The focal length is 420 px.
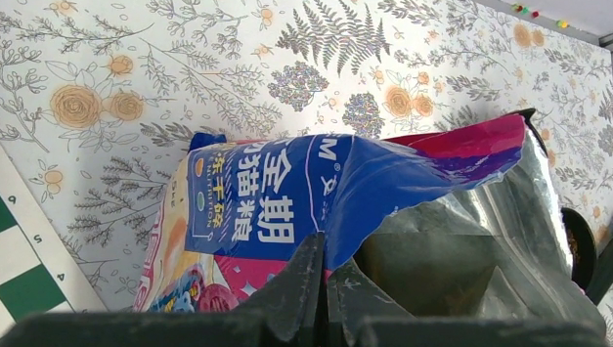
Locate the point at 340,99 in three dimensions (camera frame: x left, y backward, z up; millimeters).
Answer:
(-41, -503, 88)

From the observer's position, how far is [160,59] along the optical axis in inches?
16.66

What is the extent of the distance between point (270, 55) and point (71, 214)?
25.4 cm

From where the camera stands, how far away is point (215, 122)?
436mm

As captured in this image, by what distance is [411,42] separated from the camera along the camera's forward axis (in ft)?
1.848

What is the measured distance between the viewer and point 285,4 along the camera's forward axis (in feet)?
1.610

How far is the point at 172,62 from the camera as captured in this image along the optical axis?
427 mm

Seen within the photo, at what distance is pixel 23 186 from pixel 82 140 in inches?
2.33

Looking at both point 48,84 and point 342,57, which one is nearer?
point 48,84

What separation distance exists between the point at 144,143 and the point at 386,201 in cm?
32.4

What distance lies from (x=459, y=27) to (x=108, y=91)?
477 millimetres

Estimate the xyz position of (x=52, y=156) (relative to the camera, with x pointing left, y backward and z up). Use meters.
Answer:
(0.217, -0.371, 0.014)

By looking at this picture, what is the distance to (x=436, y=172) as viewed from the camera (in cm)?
15.2

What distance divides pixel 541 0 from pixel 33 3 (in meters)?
0.703

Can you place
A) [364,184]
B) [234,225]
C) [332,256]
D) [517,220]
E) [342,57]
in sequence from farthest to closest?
[342,57] > [234,225] > [517,220] > [364,184] > [332,256]

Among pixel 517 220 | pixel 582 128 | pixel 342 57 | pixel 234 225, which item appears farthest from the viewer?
pixel 582 128

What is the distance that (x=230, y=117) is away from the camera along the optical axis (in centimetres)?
44.2

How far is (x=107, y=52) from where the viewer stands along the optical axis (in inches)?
15.88

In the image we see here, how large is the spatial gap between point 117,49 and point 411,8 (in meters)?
0.375

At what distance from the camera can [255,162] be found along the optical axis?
0.683ft

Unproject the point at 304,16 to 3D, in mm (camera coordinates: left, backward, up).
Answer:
(1, -499, 184)

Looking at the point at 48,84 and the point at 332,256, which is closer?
the point at 332,256

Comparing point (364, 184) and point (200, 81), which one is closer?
point (364, 184)
